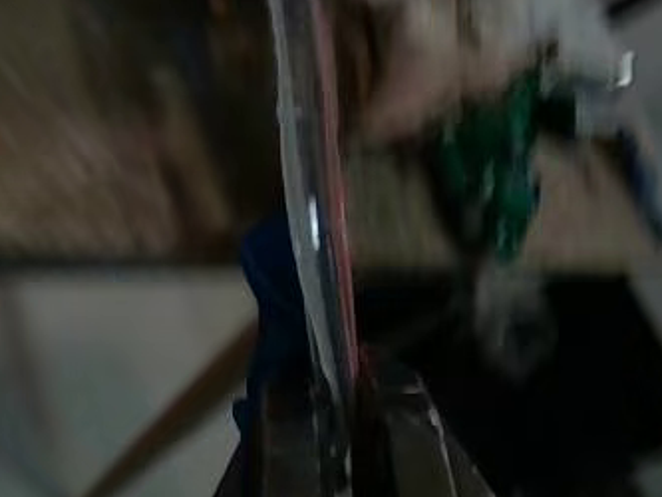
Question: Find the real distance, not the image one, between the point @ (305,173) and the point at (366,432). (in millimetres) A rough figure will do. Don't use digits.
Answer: Thirty-three millimetres

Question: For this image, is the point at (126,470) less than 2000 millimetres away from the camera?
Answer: Yep

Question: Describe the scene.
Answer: A dark, blurry close-up shows a gripper at the bottom with a thin, shiny, clear and reddish item rising edge-on from between its jaws. Behind it are a deep blue item, a crinkled shiny green item and some pale clutter on a brownish surface. Below that surface there is a pale area on the left and a very dark area on the right.

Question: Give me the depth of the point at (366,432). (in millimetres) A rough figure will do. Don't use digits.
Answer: Ninety-one millimetres

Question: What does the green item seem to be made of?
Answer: Shiny, crinkled plastic or foil

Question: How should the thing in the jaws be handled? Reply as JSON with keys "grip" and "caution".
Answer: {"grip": "gentle but steady pinch", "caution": "it is thin and may bend or slip, so move slowly"}

